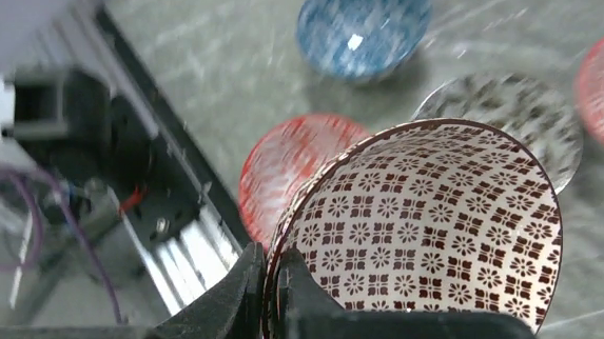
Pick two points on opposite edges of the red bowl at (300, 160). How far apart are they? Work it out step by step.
True size ≈ 10.8 cm
Edge pixels: (242, 218), (334, 115)
Size in the image = √((334 - 242)² + (218 - 115)²) = 138 px
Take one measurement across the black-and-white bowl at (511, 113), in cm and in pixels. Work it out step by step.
True size ≈ 10.8 cm
Edge pixels: (444, 83), (581, 150)
Size in the image = √((581 - 444)² + (150 - 83)²) = 153 px
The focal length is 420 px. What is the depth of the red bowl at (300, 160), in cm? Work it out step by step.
Distance from the camera = focal length × true size / size in the image = 420 × 10.8 / 138 = 32.9 cm
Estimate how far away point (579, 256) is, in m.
0.32
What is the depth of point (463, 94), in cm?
33.4
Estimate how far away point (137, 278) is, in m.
0.44
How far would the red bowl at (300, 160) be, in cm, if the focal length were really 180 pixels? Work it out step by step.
Distance from the camera = focal length × true size / size in the image = 180 × 10.8 / 138 = 14.1 cm
